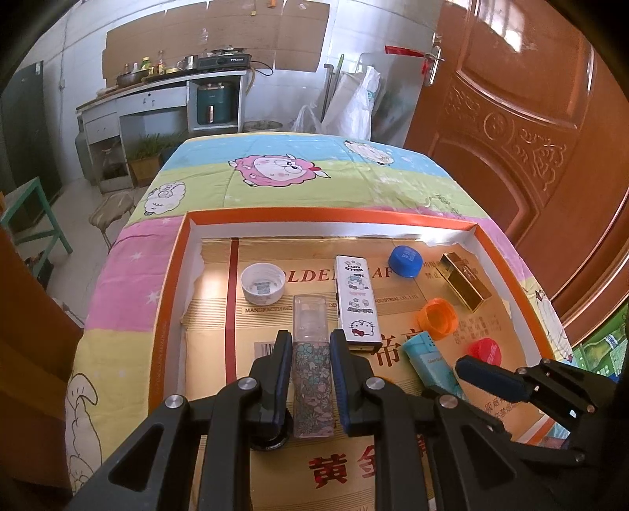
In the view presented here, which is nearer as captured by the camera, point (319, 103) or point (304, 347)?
point (304, 347)

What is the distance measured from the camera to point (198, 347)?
0.13 metres

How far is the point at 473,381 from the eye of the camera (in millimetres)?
117

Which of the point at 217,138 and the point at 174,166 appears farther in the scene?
the point at 217,138

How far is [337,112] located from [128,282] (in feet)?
4.58

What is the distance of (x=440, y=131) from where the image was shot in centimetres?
66.4

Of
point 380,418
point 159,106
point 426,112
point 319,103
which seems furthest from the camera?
point 319,103

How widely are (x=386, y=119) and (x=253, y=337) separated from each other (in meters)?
1.57

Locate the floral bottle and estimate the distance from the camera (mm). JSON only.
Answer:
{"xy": [313, 387], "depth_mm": 110}

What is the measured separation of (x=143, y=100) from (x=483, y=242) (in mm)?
1675

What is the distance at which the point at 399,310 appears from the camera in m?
0.17

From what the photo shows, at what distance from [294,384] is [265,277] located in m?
0.08

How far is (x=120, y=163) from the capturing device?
3.859 feet

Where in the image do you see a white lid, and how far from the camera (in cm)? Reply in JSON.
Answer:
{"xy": [262, 283], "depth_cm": 15.9}

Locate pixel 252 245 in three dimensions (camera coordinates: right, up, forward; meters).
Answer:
(-0.049, 0.024, 0.193)

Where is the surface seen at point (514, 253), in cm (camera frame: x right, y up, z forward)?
(31.2, 3.3, 27.5)

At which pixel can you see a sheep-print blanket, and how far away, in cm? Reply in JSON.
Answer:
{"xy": [275, 173], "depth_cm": 28.9}

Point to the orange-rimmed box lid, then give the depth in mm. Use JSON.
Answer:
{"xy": [173, 283], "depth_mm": 136}

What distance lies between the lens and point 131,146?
45.15 inches

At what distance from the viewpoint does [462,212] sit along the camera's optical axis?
1.028 feet

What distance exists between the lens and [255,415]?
0.07 m
